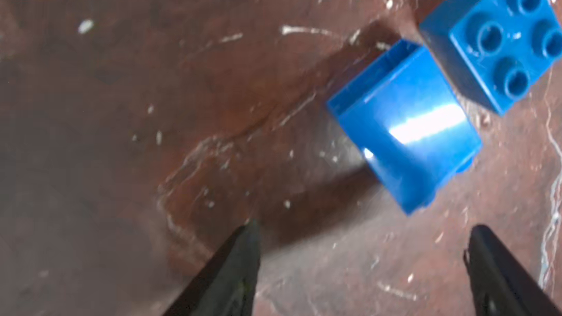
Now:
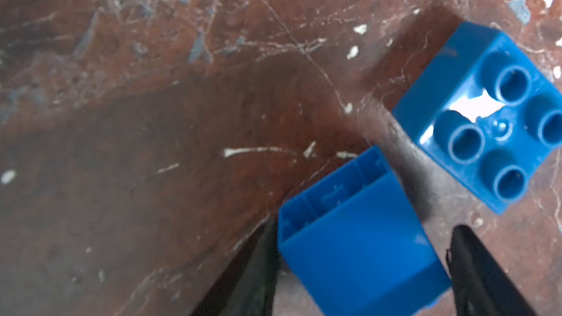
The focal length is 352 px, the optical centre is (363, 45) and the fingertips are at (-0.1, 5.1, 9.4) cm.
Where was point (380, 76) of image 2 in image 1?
out of view
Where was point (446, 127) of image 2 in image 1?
[476, 24]
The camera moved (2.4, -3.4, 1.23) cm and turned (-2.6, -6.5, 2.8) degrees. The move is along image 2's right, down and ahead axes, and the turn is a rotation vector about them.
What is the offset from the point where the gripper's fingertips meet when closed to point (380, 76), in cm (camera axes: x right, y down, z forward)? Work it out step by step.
Match in image 1: out of view, so can't triangulate
Depth by eye ≈ 9.6 cm
Right of the camera = (x - centre x) × depth / focal length = (380 - 363) × 9.6 / 352 = 0.5 cm
Down from the camera = (y - centre y) × depth / focal length = (76 - 45) × 9.6 / 352 = 0.8 cm
From the fingertips = (right, down, depth) - fingertips = (0.5, 0.8, 9.6) - (-0.1, 5.1, 9.4) = (0.6, -4.3, 0.2) cm
Between the fingers? no
